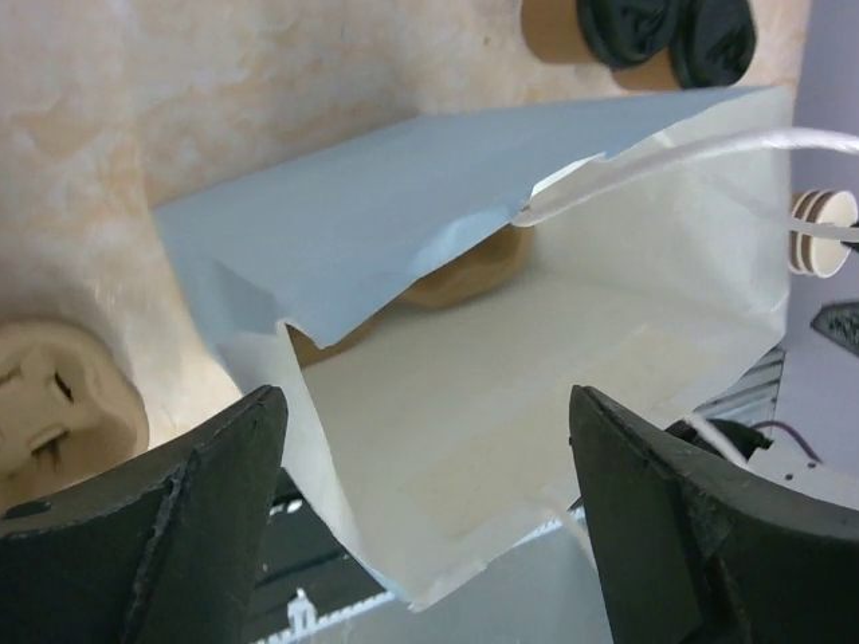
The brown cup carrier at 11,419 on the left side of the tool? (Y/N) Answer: Y.
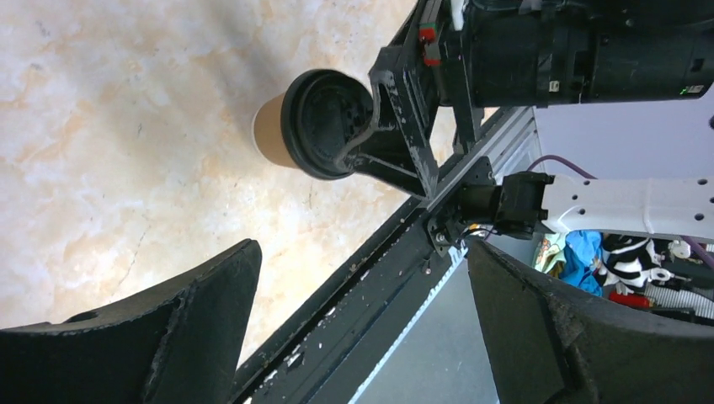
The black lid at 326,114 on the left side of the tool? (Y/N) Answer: Y.
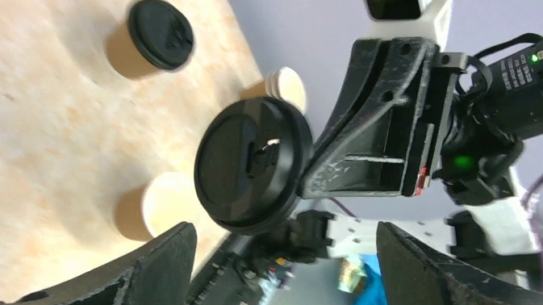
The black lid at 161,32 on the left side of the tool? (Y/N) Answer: Y.
